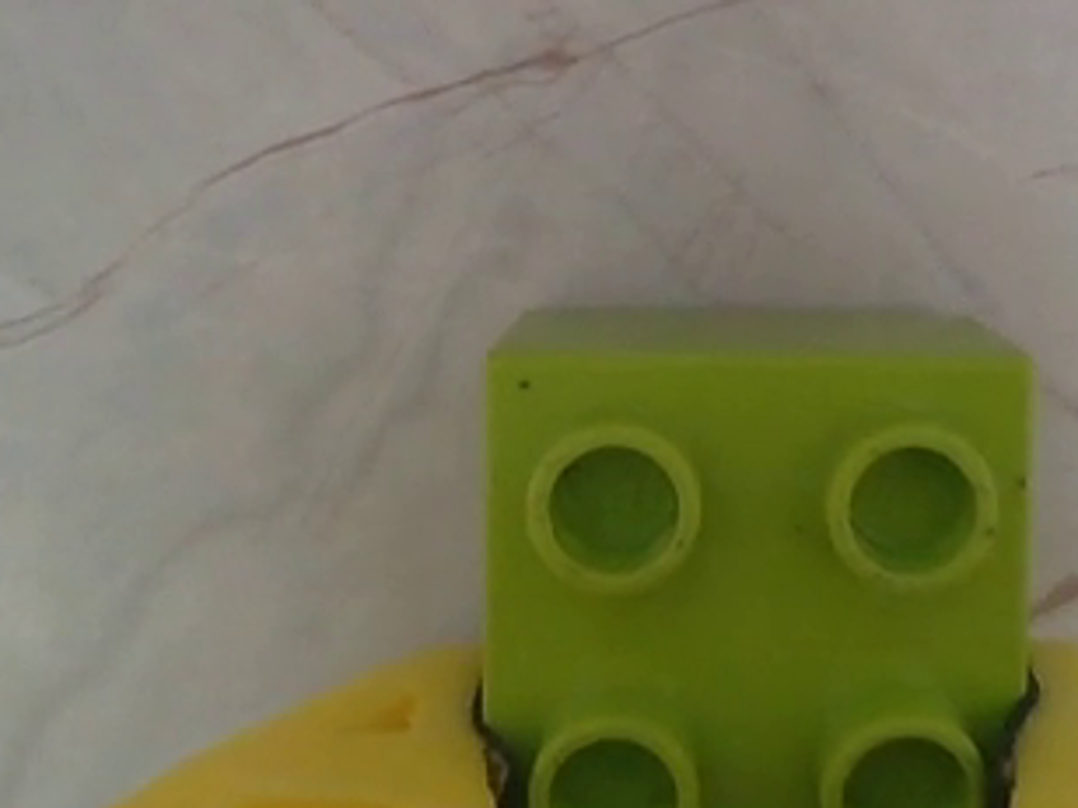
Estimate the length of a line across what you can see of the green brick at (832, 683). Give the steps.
Physical span: about 3.1 cm
Endpoints: (484, 683), (1023, 683)
Span in the image = 1023 - 484 = 539 px
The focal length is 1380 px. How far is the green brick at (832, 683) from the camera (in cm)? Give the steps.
Depth = focal length * physical span / span in the image = 1380 * 3.1 / 539 = 7.9 cm
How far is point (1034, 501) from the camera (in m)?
0.100
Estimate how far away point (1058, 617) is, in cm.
10.1
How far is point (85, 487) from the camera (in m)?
0.095
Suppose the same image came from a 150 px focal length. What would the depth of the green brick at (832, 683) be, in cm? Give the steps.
Depth = focal length * physical span / span in the image = 150 * 3.1 / 539 = 0.9 cm
